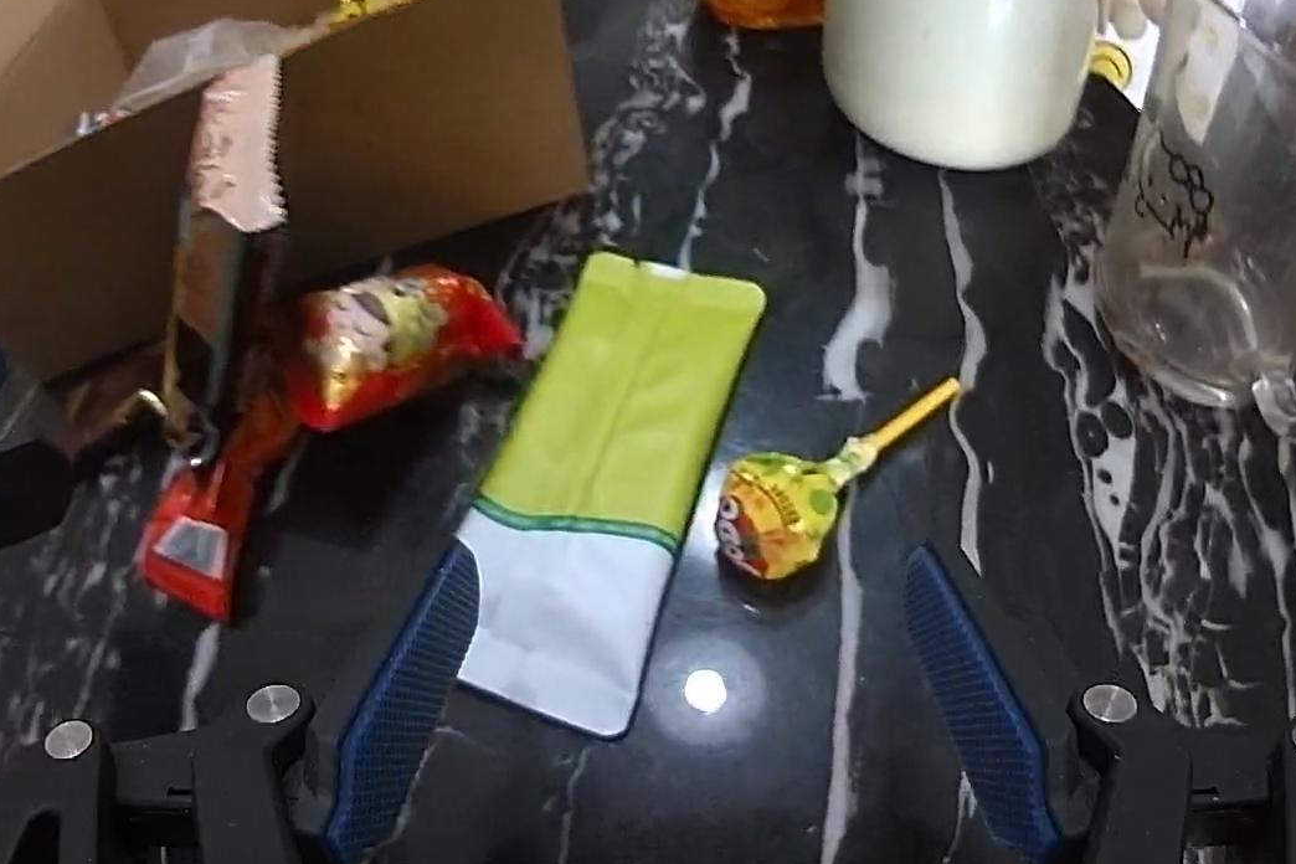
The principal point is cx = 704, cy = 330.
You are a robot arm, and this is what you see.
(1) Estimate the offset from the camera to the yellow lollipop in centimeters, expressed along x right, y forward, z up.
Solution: (1.9, 15.2, -3.2)
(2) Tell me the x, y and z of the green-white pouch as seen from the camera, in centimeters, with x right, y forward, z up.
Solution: (-1.9, 17.9, -2.6)
